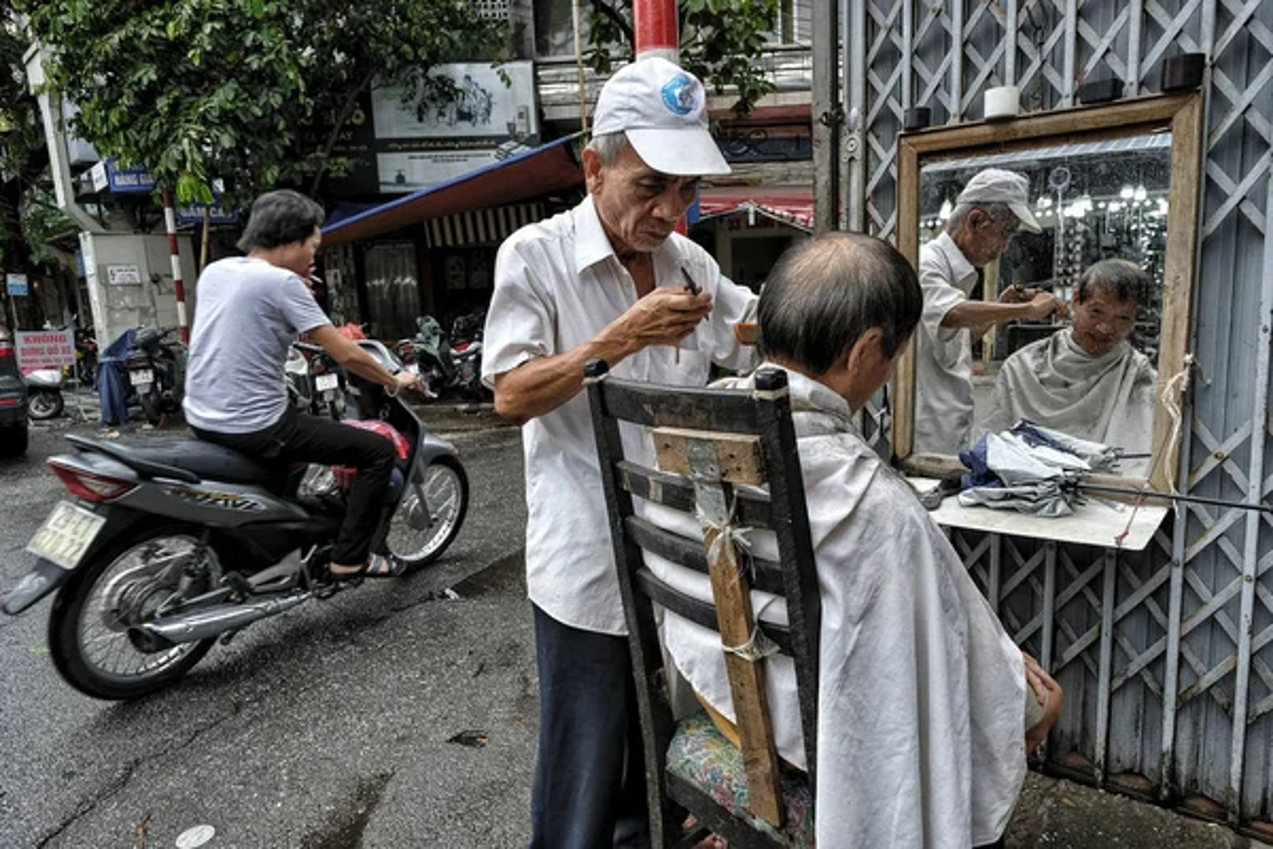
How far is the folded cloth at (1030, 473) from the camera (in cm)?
213.7
